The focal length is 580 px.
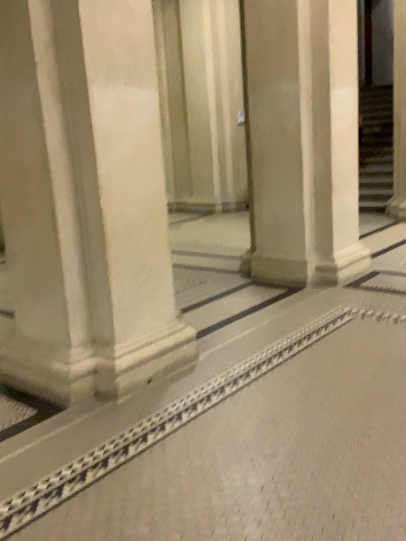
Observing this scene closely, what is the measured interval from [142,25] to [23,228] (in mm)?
1334

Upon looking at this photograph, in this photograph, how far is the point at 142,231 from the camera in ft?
11.3

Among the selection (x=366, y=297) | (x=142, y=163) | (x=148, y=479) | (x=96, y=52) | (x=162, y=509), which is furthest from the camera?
(x=366, y=297)

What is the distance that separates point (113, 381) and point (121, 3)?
211 cm

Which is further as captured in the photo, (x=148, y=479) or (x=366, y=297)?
(x=366, y=297)

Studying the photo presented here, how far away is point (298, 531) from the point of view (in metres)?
2.15

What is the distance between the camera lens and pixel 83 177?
125 inches

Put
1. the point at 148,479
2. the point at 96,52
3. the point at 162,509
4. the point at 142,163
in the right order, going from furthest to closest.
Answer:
the point at 142,163
the point at 96,52
the point at 148,479
the point at 162,509

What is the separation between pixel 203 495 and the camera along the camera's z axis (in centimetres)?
240

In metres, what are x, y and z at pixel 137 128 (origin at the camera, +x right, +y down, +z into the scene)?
(-0.38, -0.81, 3.27)

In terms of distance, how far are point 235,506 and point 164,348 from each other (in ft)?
4.64

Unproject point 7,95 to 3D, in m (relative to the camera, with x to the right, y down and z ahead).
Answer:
(-1.09, -0.97, 3.17)

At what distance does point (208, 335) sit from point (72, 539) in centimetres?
222

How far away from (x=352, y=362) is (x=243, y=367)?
0.68 metres

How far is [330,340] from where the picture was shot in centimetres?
404

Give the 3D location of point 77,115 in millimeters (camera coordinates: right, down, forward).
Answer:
(-677, -840, 3075)

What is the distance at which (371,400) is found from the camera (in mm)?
3123

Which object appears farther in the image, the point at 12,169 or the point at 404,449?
the point at 12,169

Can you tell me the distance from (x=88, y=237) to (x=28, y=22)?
1.17m

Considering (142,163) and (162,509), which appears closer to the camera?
(162,509)

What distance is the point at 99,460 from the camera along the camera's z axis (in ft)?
8.90

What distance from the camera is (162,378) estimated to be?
3.55 meters

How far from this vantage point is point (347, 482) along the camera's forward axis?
2427 millimetres
